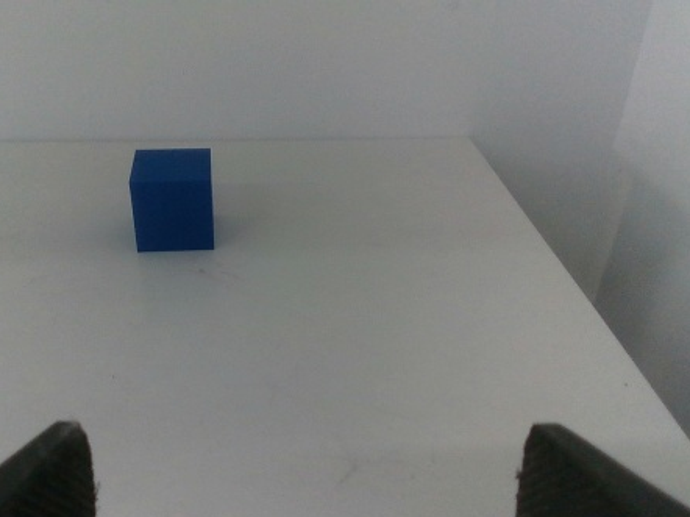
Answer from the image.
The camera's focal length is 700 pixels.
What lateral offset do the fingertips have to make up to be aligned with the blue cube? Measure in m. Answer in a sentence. In the left-right direction, the blue cube is displaced from the claw by 0.070 meters left.
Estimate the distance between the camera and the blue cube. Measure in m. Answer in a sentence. In this image, the depth of the blue cube is roughly 0.452 meters.
